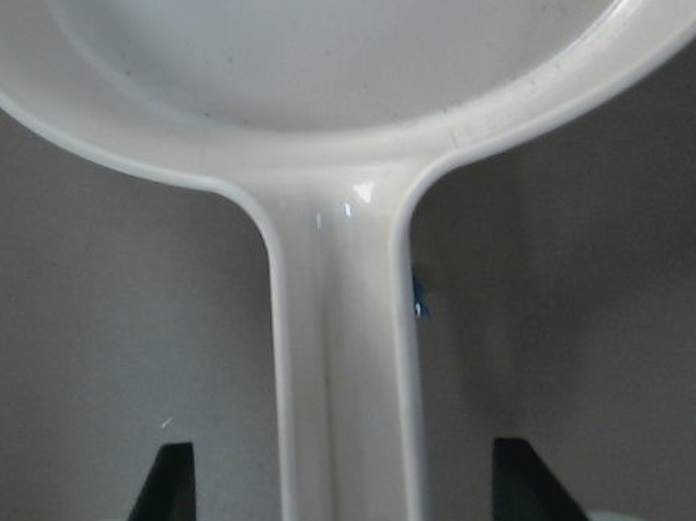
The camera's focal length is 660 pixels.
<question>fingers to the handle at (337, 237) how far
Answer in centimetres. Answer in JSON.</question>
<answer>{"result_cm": 5.8}</answer>
